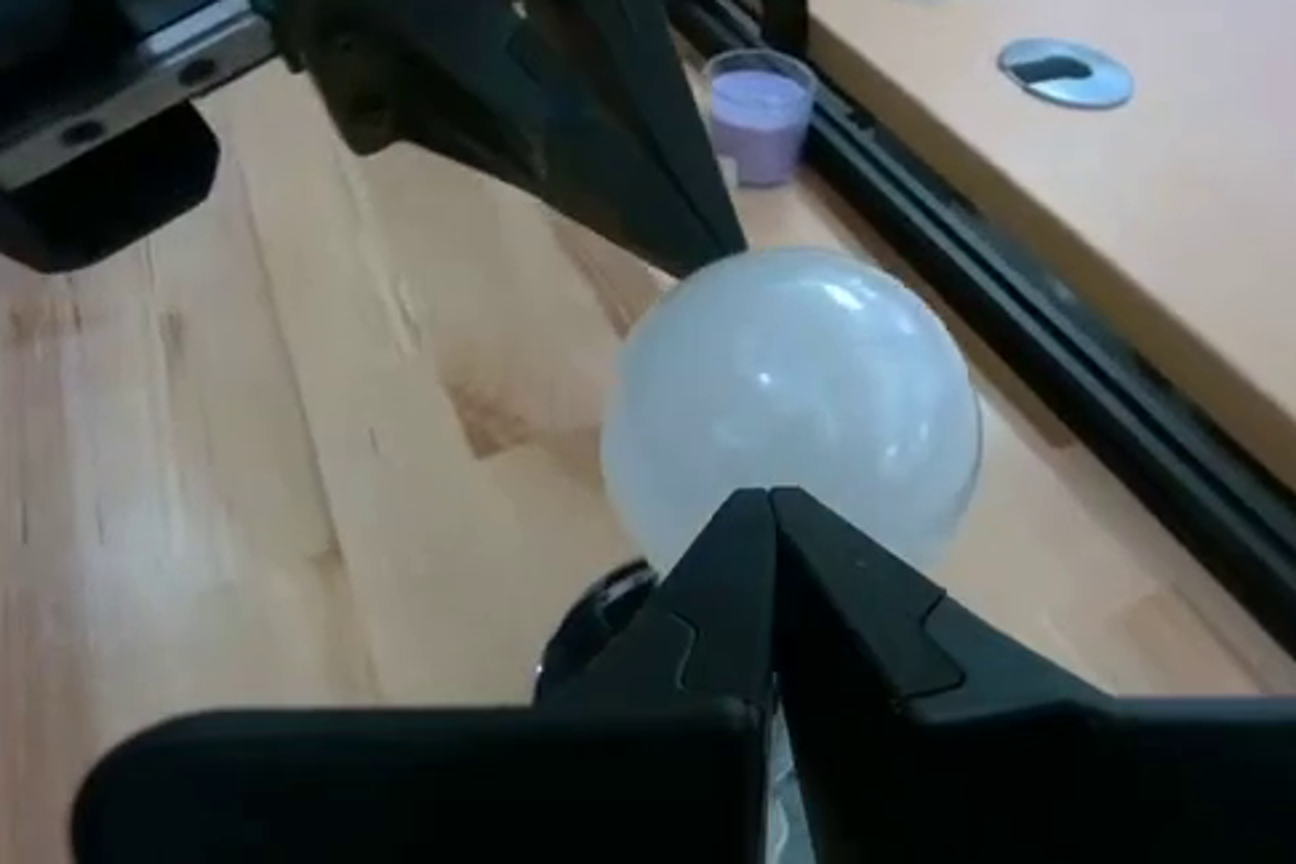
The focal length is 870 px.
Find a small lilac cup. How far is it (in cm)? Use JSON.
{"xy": [761, 113], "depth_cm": 38.0}
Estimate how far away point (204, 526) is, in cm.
26.0
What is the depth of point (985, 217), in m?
0.389
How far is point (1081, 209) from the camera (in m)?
0.385
